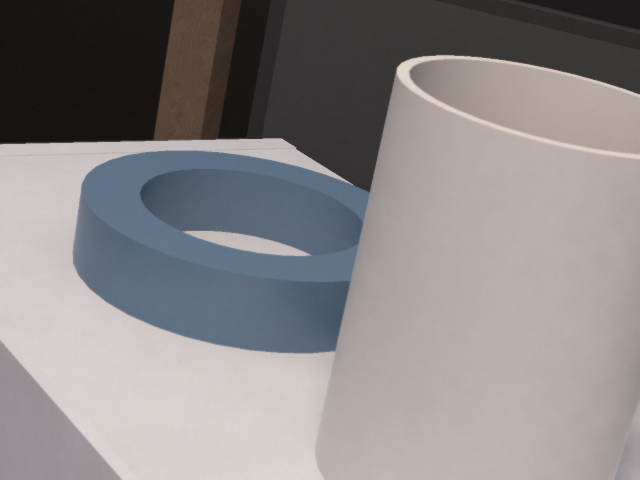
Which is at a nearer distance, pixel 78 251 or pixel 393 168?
pixel 393 168

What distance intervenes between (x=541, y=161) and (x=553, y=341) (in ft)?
0.14

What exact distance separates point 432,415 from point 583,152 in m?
0.07

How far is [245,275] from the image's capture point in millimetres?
389

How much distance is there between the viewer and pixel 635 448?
38.6cm

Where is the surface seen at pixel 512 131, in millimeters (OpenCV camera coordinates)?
(41, -23, 283)

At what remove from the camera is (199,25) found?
3006 millimetres

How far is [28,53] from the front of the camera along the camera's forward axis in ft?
10.94

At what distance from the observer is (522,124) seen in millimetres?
354

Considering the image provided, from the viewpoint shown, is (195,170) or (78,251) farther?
(195,170)

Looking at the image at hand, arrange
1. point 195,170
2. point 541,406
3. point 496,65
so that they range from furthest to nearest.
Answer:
point 195,170
point 496,65
point 541,406

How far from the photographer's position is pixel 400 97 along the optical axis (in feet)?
1.00

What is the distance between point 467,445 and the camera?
306 millimetres

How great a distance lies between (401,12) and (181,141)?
192mm

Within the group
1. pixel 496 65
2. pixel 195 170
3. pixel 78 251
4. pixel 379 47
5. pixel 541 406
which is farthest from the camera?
pixel 379 47

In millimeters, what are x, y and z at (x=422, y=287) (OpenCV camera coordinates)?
(23, 11, 301)

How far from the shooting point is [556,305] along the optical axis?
11.51 inches

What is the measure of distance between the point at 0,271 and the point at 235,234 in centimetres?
9.8

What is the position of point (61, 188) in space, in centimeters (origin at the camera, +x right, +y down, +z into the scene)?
(-9.6, -1.9, 49.4)

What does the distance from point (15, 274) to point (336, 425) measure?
136 mm

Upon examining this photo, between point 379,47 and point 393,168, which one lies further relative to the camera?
point 379,47

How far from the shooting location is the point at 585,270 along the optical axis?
0.951ft

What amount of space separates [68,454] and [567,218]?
0.14 metres
